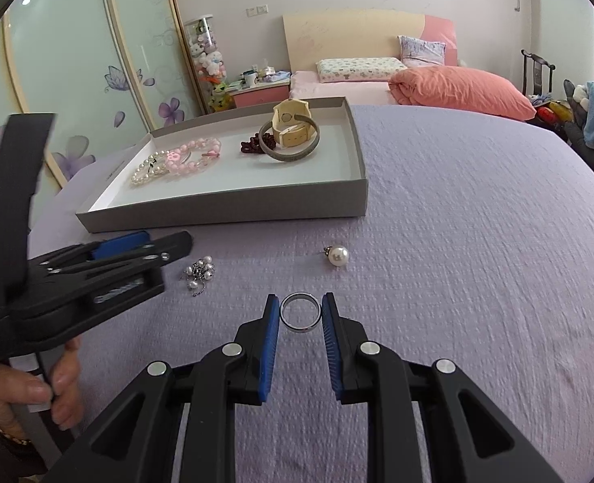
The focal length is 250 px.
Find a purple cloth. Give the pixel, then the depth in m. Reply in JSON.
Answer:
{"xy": [464, 259], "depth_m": 0.147}

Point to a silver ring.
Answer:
[300, 318]

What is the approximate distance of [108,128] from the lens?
0.973 metres

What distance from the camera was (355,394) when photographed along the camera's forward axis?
0.061 m

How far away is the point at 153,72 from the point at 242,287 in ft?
6.178

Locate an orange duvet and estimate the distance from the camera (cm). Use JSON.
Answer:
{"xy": [459, 89], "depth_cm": 75.3}

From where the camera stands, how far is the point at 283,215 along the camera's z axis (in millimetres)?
189

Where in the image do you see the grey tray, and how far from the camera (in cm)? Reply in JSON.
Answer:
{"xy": [221, 216], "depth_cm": 19.5}

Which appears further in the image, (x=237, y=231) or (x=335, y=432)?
(x=237, y=231)

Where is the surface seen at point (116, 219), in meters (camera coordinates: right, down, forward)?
(-0.187, -0.022, 0.208)

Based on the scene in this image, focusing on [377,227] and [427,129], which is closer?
[377,227]

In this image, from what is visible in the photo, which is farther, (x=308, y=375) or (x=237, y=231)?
(x=237, y=231)

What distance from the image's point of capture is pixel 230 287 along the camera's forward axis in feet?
0.533

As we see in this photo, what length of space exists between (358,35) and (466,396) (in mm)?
2231

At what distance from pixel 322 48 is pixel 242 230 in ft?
6.784

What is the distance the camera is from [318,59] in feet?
5.354

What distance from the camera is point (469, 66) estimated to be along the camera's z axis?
4.869 feet

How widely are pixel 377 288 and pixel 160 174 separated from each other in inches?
11.60

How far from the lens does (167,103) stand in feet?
4.806

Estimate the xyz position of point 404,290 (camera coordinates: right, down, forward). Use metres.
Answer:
(0.067, 0.030, 0.142)

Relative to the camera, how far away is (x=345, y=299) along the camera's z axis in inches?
5.74
